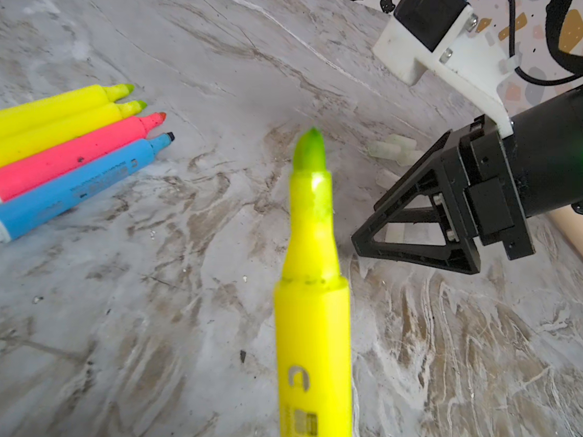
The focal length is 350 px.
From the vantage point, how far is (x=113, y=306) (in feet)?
0.60

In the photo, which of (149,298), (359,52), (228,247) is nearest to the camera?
(149,298)

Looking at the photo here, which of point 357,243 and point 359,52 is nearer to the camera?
point 357,243

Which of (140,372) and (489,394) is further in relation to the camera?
(489,394)

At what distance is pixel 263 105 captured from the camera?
0.35m

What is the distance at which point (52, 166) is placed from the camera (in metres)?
0.21

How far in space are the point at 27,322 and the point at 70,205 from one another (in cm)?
6.2

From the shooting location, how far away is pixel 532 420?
0.25m

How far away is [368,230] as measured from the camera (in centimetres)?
23.0

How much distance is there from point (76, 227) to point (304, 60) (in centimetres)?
32.7

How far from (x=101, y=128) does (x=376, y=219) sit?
0.18 m

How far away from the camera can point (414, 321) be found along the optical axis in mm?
263

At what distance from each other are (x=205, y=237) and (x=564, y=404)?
335 mm

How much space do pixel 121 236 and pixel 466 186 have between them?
0.19 meters

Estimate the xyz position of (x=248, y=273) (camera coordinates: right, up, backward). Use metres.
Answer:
(-0.027, -0.035, -0.229)

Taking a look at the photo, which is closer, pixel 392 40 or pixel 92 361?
pixel 92 361

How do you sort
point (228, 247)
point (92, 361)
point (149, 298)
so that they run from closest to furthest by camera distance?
point (92, 361)
point (149, 298)
point (228, 247)

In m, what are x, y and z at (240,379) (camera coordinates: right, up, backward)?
(-0.027, -0.082, -0.185)

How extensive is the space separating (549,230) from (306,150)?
558 millimetres

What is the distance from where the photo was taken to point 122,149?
232mm

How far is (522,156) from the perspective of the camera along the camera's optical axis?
188 mm

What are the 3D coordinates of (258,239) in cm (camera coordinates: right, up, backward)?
(-2.2, -1.6, -24.9)

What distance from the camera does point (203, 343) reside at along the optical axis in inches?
7.47
